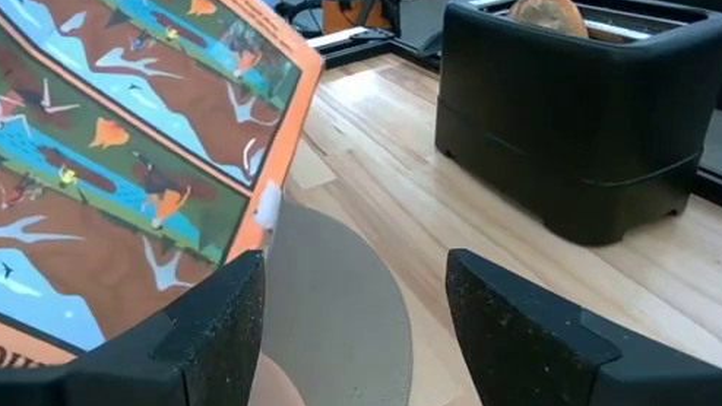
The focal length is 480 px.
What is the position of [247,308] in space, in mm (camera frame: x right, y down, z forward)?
(-21, 19, 85)

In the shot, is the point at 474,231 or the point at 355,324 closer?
the point at 355,324

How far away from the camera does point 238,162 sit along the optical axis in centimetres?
26.1

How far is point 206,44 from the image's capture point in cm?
27.6

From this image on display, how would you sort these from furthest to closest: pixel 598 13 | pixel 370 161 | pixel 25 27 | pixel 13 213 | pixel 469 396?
1. pixel 370 161
2. pixel 598 13
3. pixel 469 396
4. pixel 25 27
5. pixel 13 213

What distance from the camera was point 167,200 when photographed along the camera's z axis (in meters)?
0.22

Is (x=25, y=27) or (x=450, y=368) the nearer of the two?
(x=25, y=27)

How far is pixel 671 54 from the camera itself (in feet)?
1.08

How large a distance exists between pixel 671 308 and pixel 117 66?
1.264 ft

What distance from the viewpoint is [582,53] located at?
0.34m

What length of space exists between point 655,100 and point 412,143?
0.855 ft

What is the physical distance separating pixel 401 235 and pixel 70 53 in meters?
0.29

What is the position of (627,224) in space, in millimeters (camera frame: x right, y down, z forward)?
(210, 16, 397)

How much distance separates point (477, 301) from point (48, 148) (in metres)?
0.19

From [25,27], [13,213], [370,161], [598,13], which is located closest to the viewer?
[13,213]

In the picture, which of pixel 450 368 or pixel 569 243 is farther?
pixel 569 243

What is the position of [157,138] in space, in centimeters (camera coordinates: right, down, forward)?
(-10.4, -3.3, 23.3)

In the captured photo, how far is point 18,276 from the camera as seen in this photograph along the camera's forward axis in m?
0.17

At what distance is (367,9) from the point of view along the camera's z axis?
2.76m

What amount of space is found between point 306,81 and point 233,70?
0.198 ft

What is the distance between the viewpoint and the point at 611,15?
40.0 centimetres

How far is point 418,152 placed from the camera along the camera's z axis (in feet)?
1.78

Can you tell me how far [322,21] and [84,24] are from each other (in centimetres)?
306.6
